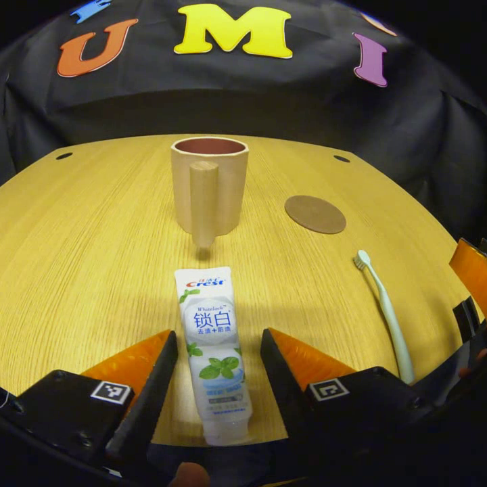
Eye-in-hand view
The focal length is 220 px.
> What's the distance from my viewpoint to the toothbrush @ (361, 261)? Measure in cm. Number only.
20.0
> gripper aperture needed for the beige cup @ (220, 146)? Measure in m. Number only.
0.070
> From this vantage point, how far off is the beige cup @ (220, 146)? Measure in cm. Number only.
21.8
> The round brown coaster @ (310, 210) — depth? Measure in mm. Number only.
279
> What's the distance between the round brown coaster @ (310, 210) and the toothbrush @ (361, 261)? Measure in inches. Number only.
4.5
